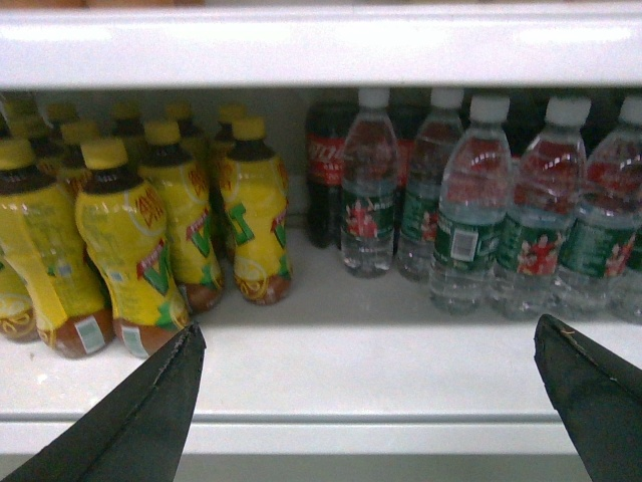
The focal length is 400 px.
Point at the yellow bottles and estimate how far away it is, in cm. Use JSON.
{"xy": [129, 232], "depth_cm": 31.3}
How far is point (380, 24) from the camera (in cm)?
18.4
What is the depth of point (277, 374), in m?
0.374
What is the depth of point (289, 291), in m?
0.480
